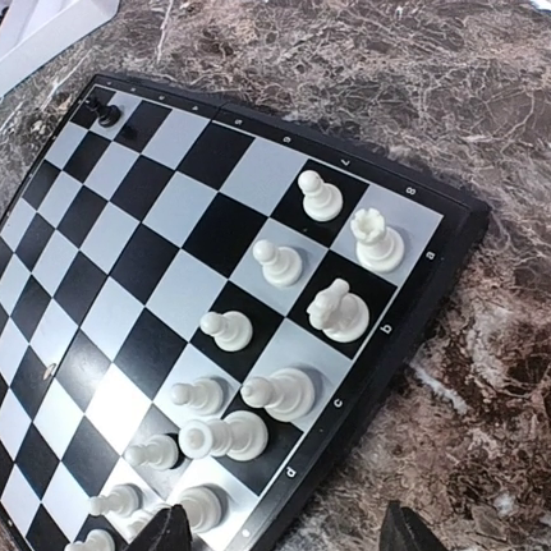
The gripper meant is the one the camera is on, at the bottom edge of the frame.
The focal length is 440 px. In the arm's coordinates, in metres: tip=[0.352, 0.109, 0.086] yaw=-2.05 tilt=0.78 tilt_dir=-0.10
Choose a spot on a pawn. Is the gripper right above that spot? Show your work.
Pawn: at (322, 197)
Where the gripper would land: (351, 487)
Gap right in the picture ≈ 0.000 m
Gap up in the picture ≈ 0.109 m
Picture right, in the arm's axes = (cos(yaw), sin(yaw)) = (cos(-2.05), sin(-2.05)) = (-0.461, -0.887)
Picture up, in the arm's axes = (-sin(yaw), cos(yaw)) = (0.887, -0.461)
Move = gap right × picture right + gap up × picture up = 0.000 × (-0.461, -0.887) + 0.109 × (0.887, -0.461) = (0.097, -0.050) m
Goal = tip + move = (0.352, 0.109) + (0.097, -0.050) = (0.449, 0.059) m
Length of the move = √(0.097² + (-0.050)²) = 0.109 m
Lined up (within 0.02 m)? 0.109 ≥ 0.02, so no
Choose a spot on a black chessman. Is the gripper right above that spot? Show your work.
Black chessman: at (109, 114)
Where the gripper would land: (351, 487)
Gap right in the picture ≈ -0.132 m
Gap up in the picture ≈ 0.203 m
Picture right, in the arm's axes = (cos(yaw), sin(yaw)) = (cos(-2.05), sin(-2.05)) = (-0.461, -0.887)
Picture up, in the arm's axes = (-sin(yaw), cos(yaw)) = (0.887, -0.461)
Move = gap right × picture right + gap up × picture up = -0.132 × (-0.461, -0.887) + 0.203 × (0.887, -0.461) = (0.241, 0.024) m
Goal = tip + move = (0.352, 0.109) + (0.241, 0.024) = (0.593, 0.133) m
Length of the move = √(0.241² + 0.024²) = 0.242 m
Lined up (within 0.02 m)? 0.242 ≥ 0.02, so no
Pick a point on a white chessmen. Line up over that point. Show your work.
White chessmen: at (339, 312)
Where the gripper would land: (351, 487)
Gap right in the picture ≈ 0.005 m, ignoring height (the point only appears left of the landing spot because of the viewpoint)
Gap up in the picture ≈ 0.062 m
Picture right, in the arm's axes = (cos(yaw), sin(yaw)) = (cos(-2.05), sin(-2.05)) = (-0.461, -0.887)
Picture up, in the arm's axes = (-sin(yaw), cos(yaw)) = (0.887, -0.461)
Move = gap right × picture right + gap up × picture up = 0.005 × (-0.461, -0.887) + 0.062 × (0.887, -0.461) = (0.053, -0.033) m
Goal = tip + move = (0.352, 0.109) + (0.053, -0.033) = (0.405, 0.076) m
Length of the move = √(0.053² + (-0.033)²) = 0.062 m
Lined up before moving (within 0.02 m)? 0.062 ≥ 0.02, so no
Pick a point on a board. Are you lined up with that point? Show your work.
Board: at (132, 224)
Where the gripper would land: (351, 487)
Gap right in the picture ≈ -0.103 m
Gap up in the picture ≈ 0.123 m
Picture right, in the arm's axes = (cos(yaw), sin(yaw)) = (cos(-2.05), sin(-2.05)) = (-0.461, -0.887)
Picture up, in the arm's axes = (-sin(yaw), cos(yaw)) = (0.887, -0.461)
Move = gap right × picture right + gap up × picture up = -0.103 × (-0.461, -0.887) + 0.123 × (0.887, -0.461) = (0.157, 0.035) m
Goal = tip + move = (0.352, 0.109) + (0.157, 0.035) = (0.509, 0.144) m
Length of the move = √(0.157² + 0.035²) = 0.161 m
Lined up (within 0.02 m)? 0.161 ≥ 0.02, so no
